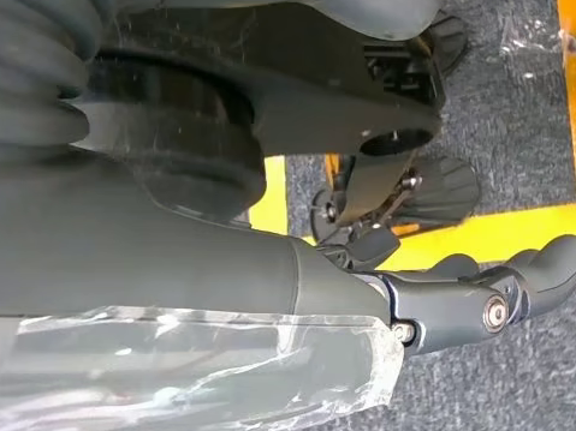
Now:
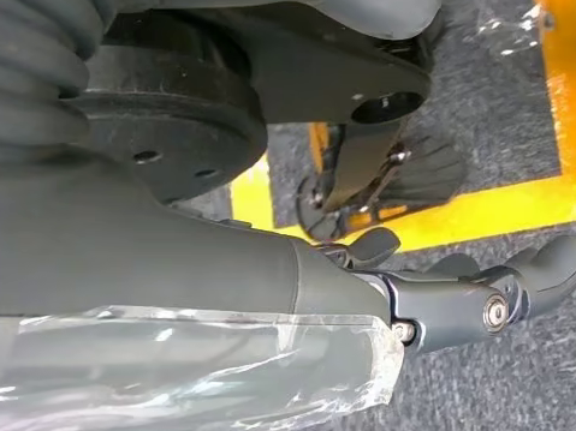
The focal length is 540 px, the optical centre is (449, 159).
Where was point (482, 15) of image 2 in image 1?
[506, 35]
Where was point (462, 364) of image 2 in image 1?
[465, 388]
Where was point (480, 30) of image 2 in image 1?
[503, 51]
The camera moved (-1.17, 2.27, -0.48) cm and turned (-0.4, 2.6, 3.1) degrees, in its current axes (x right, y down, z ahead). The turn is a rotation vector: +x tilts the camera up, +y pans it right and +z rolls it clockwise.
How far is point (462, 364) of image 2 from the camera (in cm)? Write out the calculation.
Match in image 1: (465, 388)
Lens distortion: small
Without the rotation = (465, 388) rotated by (0.4, -2.6, -3.1) degrees = (453, 383)
Parallax in y = 383 − 364 = 19 px
Pixels from centre = 383 − 159 = 224 px
Depth = (focal length × move down − pixels from centre × move ahead) / parallax = (540 × 2.27 − 224 × (-0.48)) / 19 = (1225.8 − (-107.52)) / 19 = 1333.32 / 19 = 70.2 cm
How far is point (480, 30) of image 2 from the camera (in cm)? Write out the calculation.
Match in image 1: (503, 51)
Lens distortion: small
Without the rotation = (503, 51) rotated by (0.4, -2.6, -3.1) degrees = (472, 45)
Parallax in y = 45 − 30 = 15 px
Pixels from centre = 45 − 159 = -114 px
Depth = (focal length × move down − pixels from centre × move ahead) / parallax = (540 × 2.27 − (-114) × (-0.48)) / 15 = (1225.8 − 54.72) / 15 = 1171.08 / 15 = 78.1 cm
